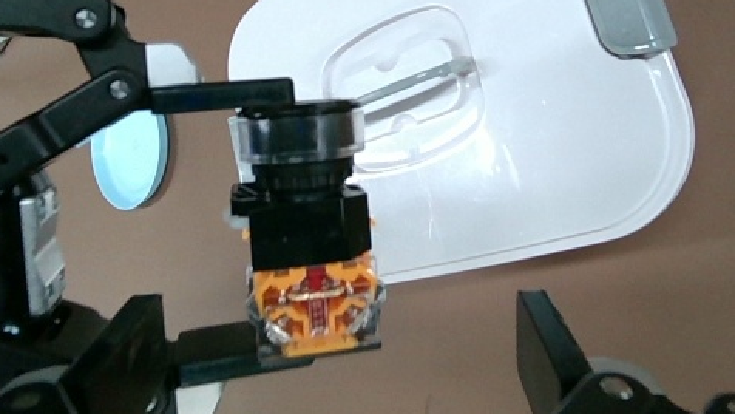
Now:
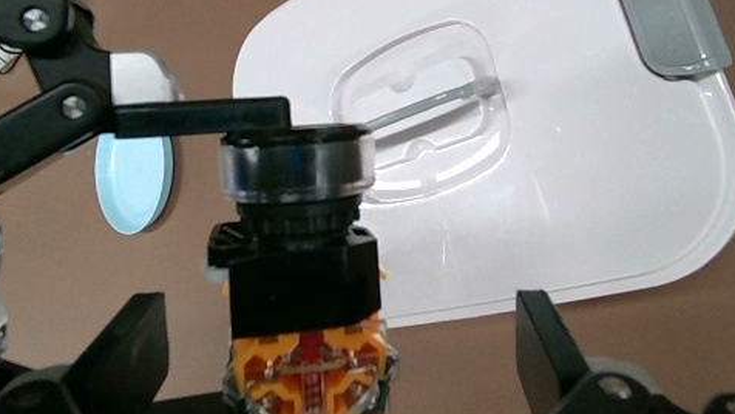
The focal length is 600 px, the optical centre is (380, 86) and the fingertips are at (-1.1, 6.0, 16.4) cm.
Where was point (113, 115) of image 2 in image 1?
[150, 95]
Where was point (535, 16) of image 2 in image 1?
[506, 1]
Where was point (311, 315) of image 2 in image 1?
[315, 252]
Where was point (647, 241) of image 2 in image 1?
[602, 201]
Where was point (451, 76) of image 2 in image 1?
[431, 56]
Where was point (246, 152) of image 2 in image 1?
[258, 123]
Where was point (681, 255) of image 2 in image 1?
[631, 213]
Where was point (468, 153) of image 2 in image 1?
[447, 126]
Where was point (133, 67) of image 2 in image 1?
[164, 55]
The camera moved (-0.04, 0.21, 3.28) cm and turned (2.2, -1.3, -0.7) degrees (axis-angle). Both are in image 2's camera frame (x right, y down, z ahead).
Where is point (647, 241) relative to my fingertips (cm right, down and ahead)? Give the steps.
Match in image 1: (602, 201)
Lens distortion: small
Without the rotation = (602, 201) rotated by (-2.2, 1.3, 0.7) degrees = (618, 229)
Parallax in x = 618 - 647 = -29 px
Pixels from centre = 618 - 380 = 238 px
Depth = (focal length · move right - pixels from centre · move ahead) / parallax = (600 · (-0.04) - 238 · 3.28) / (-29) = (-24 - 780.64) / (-29) = -804.64 / (-29) = 27.7 cm
Right of the camera ≈ 12.5 cm
Down from the camera ≈ 7.3 cm
Offset = (right, down, depth) - fingertips = (12.5, 7.3, 27.7) - (-1.1, 6.0, 16.4) = (13.6, 1.3, 11.3) cm
Between the fingers? no
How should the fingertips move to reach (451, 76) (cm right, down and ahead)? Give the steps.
Match in image 1: (431, 56)
Lens distortion: small
Without the rotation = (431, 56) rotated by (-2.2, 1.3, 0.7) degrees = (445, 80)
Parallax in x = 445 - 451 = -6 px, too small to triangulate
Depth by eye ≈ 34.8 cm
Right of the camera = (x - centre x) · depth / focal length = (451 - 380) · 34.8 / 600 = 4.1 cm
Down from the camera = (y - centre y) · depth / focal length = (76 - 86) · 34.8 / 600 = -0.6 cm
Offset = (right, down, depth) - fingertips = (4.1, -0.6, 34.8) - (-1.1, 6.0, 16.4) = (5.2, -6.6, 18.4) cm
Between the fingers? no
